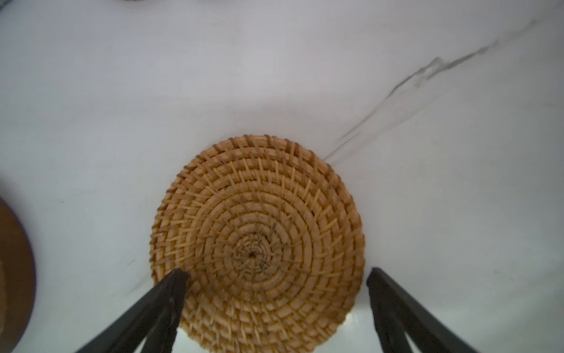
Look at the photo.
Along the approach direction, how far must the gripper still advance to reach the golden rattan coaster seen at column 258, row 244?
0.7 centimeters
